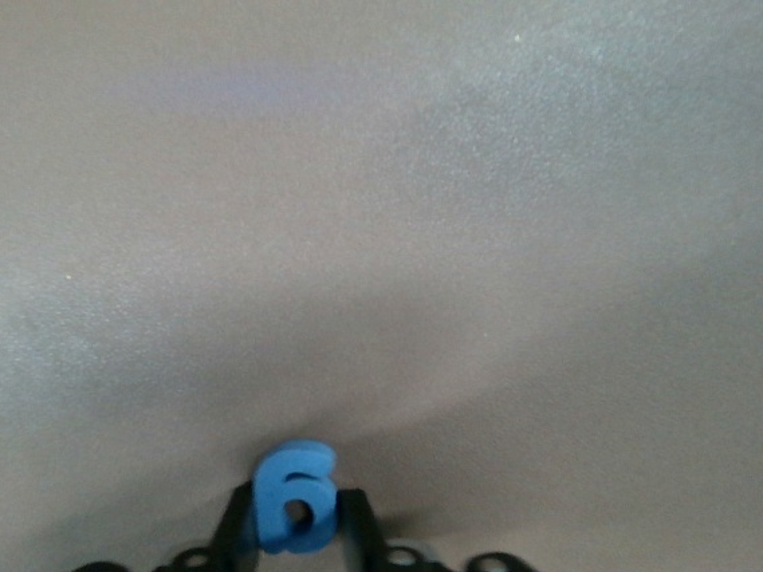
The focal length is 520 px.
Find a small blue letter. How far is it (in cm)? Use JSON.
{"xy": [292, 492], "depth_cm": 14.7}
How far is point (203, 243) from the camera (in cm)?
14.8
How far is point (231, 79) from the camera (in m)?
0.14
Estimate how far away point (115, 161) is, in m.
0.14
